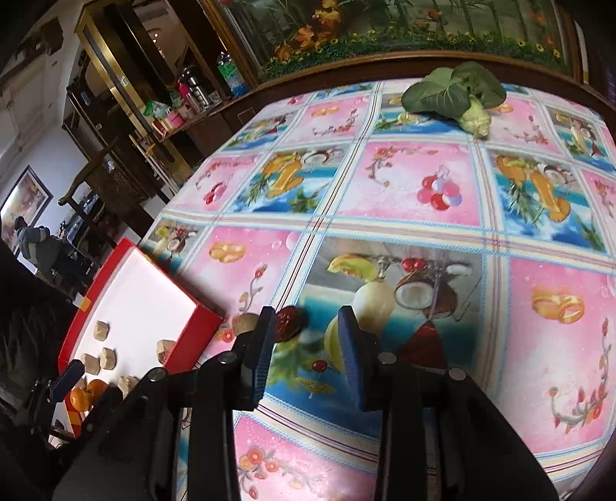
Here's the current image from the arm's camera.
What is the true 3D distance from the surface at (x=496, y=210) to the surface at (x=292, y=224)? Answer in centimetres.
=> Roughly 18.0 cm.
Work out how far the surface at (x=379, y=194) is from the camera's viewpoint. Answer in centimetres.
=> Roughly 19.7 cm.
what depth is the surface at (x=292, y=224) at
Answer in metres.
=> Roughly 0.215 m.
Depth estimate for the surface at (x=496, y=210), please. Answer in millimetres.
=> Roughly 140 mm.
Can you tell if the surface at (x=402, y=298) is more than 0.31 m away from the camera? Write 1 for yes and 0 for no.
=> 0
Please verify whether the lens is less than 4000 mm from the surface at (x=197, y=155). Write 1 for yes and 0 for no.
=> 1
